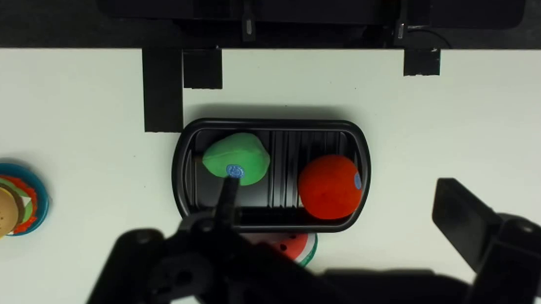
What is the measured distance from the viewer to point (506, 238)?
0.357 feet

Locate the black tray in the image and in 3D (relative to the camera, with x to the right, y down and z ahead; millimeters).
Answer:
(269, 124), at (-2, -35, 453)

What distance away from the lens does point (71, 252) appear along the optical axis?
50.2 centimetres

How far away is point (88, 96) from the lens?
0.46 m

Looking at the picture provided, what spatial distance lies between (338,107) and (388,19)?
141mm

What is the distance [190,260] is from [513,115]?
0.55 metres

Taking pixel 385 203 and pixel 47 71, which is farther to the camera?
pixel 385 203

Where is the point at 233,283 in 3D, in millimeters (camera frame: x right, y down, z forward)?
(-10, 35, 95)

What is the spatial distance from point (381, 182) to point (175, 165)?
11.19 inches

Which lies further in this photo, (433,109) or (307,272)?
(433,109)

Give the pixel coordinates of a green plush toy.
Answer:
(239, 158)

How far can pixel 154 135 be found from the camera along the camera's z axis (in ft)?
1.57

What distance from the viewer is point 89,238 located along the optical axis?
19.68 inches

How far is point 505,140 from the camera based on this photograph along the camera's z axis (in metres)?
0.52

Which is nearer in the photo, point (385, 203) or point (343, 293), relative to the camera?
point (343, 293)

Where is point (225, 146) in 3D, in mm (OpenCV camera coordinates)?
(-56, -7, 439)

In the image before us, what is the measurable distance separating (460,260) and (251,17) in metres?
0.47

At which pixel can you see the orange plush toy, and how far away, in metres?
(329, 188), 0.425 metres

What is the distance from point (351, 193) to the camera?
1.392ft

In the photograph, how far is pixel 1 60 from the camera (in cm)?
44.1
